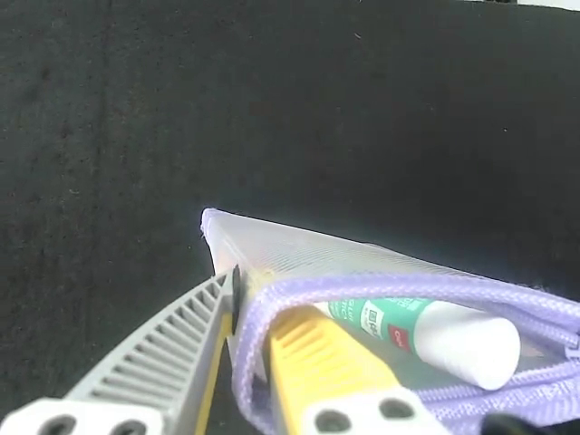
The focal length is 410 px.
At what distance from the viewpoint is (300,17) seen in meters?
0.37

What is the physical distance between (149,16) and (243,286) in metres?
0.33

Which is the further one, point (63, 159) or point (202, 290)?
point (63, 159)

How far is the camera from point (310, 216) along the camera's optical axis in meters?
0.33

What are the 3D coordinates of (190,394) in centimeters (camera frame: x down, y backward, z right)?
(3.7, -8.5, -2.0)

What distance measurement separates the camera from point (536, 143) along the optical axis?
35.8 cm

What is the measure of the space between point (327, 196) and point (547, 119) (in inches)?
8.32

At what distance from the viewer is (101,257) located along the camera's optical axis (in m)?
0.31

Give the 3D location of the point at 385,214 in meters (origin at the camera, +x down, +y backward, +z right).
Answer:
(-0.003, -0.336, 0.079)

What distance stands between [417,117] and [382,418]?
1.057ft

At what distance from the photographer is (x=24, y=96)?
1.103 feet

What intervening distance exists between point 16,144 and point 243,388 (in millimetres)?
318

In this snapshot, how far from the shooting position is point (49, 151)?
1.074 feet

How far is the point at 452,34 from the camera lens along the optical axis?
1.230 feet

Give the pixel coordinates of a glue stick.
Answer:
[436,331]

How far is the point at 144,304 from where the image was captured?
30.7cm

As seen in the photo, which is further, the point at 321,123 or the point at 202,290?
the point at 321,123
